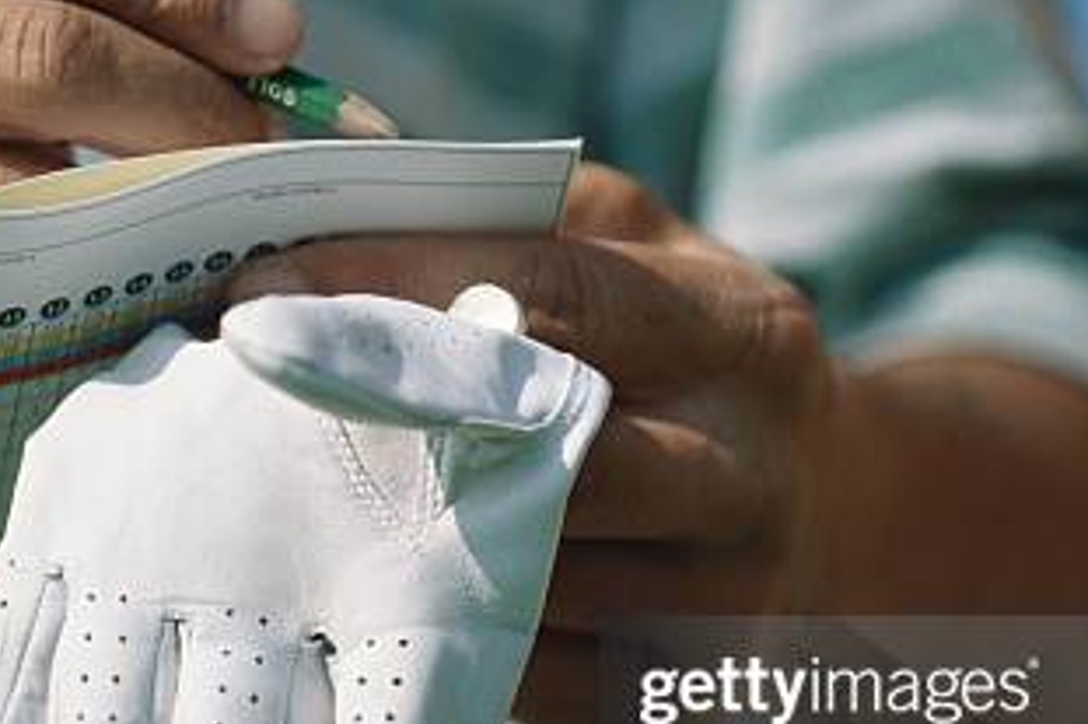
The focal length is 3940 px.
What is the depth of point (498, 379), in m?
0.676
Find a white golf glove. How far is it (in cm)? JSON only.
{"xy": [257, 652], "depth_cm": 67.9}
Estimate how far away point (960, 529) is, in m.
0.877
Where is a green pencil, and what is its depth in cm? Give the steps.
Position in the image: (323, 103)
Edge pixels: (250, 78), (397, 131)
Size in the image = sqrt((397 - 250)^2 + (131 - 78)^2) = 156 px
Physical size: about 2.9 cm
Distance from the camera = focal length * physical size / size in the image = 3940 * 2.9 / 156 = 73.2 cm
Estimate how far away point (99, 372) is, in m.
0.717
